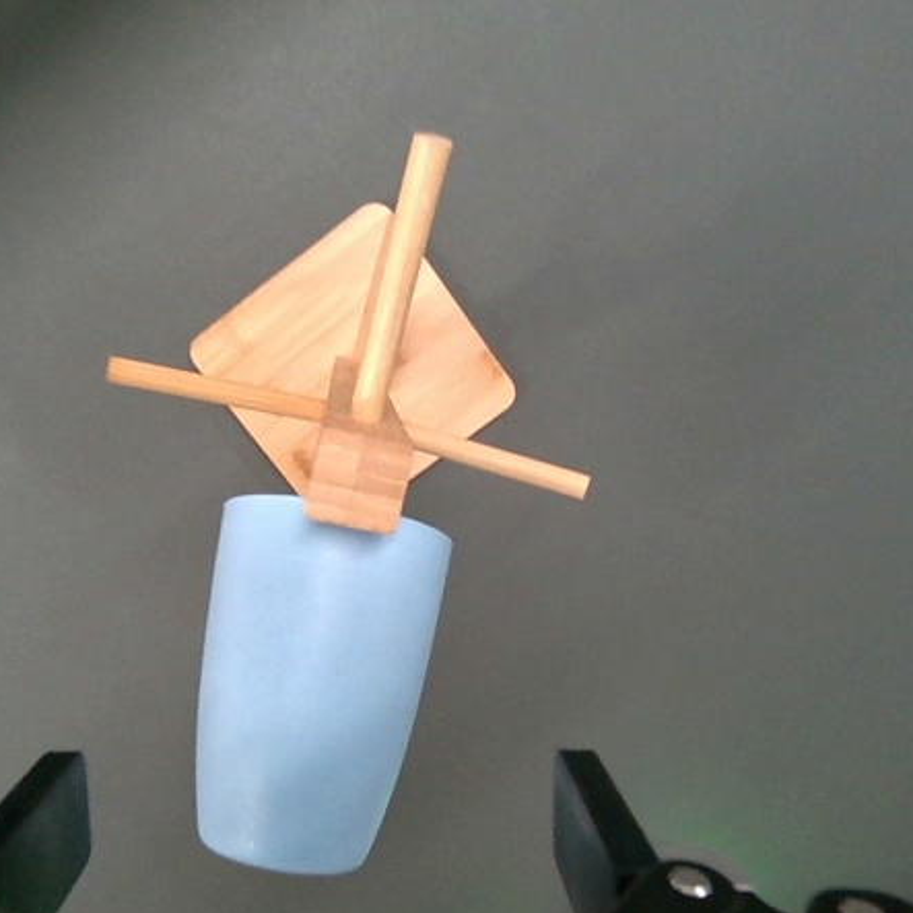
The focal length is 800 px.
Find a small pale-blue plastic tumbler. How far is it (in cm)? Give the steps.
Pixel: (322, 617)
Edges: (203, 667), (415, 708)
Apparent size = sqrt((415 - 203)^2 + (708 - 667)^2) = 216 px
Physical size: about 6.7 cm
Distance = focal length * physical size / apparent size = 800 * 6.7 / 216 = 24.8 cm
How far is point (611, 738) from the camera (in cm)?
59.9
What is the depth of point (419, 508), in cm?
55.9
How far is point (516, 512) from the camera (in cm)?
56.1
